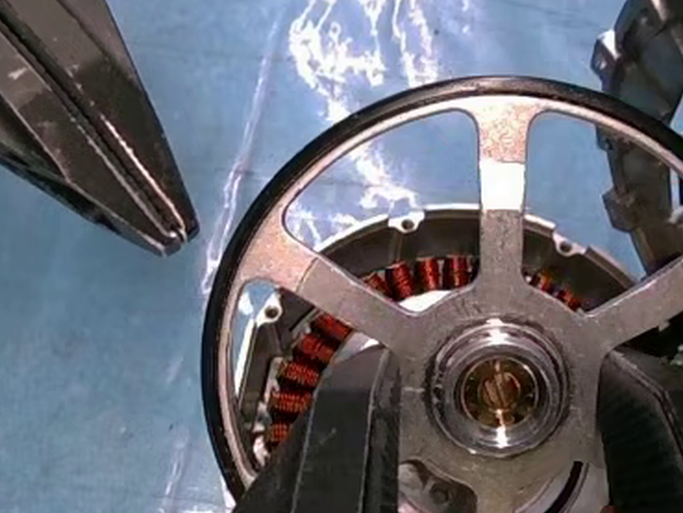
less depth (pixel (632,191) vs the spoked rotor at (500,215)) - The spoked rotor at (500,215)
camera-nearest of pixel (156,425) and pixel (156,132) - Pixel (156,132)
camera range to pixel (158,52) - 0.217 m
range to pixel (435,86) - 0.092 m
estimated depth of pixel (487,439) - 0.092 m
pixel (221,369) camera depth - 0.098 m
